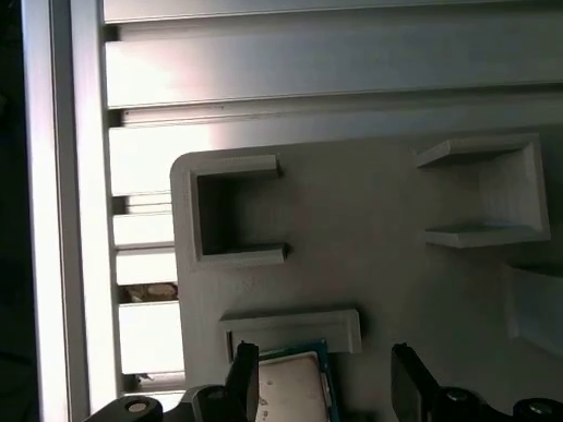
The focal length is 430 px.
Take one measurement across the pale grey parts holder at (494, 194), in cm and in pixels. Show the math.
Real size ≈ 3.8 cm
Opposite edges: (476, 137), (488, 246)
Size in pixels = √((488 - 476)² + (246 - 137)²) = 110 px
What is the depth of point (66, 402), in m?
0.187
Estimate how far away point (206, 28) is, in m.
0.197
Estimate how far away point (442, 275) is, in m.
0.185
